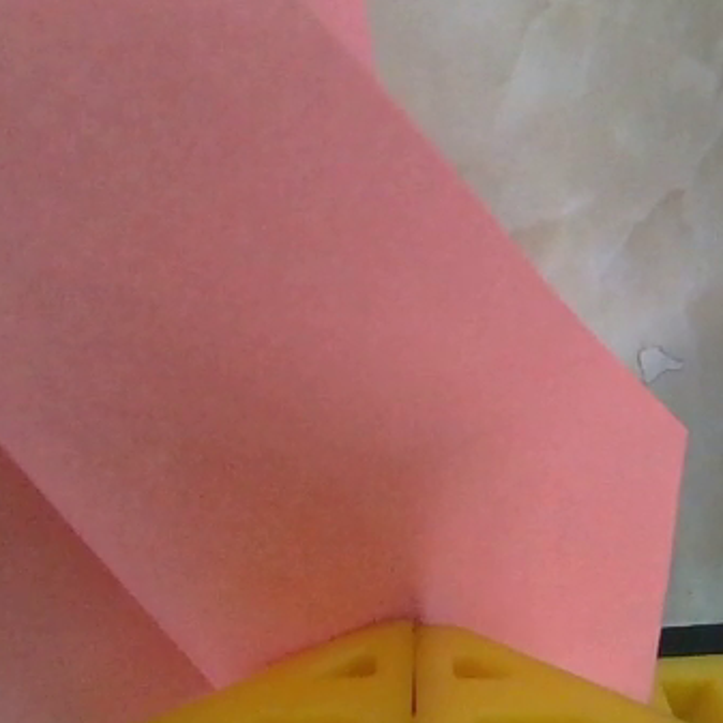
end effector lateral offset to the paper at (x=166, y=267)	Left by 2.1 centimetres.
